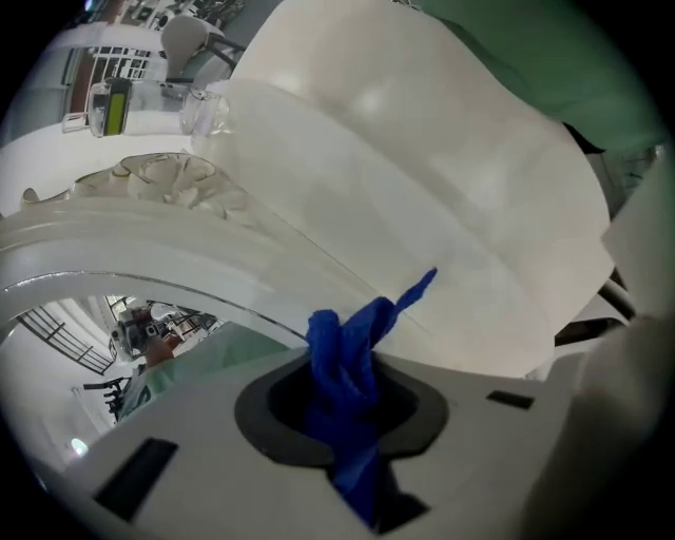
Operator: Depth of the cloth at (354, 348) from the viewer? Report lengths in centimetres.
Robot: Approx. 8.2 centimeters.
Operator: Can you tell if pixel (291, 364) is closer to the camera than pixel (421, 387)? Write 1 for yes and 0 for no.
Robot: 0
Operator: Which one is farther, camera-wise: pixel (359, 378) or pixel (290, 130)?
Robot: Pixel (290, 130).
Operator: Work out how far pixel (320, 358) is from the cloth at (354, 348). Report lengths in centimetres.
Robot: Approx. 2.0 centimeters.
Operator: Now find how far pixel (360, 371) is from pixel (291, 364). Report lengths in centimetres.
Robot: Approx. 3.7 centimeters.
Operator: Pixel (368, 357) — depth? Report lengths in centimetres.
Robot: Approx. 8.2 centimeters.
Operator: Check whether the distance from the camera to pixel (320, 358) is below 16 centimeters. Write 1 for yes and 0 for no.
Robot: 1
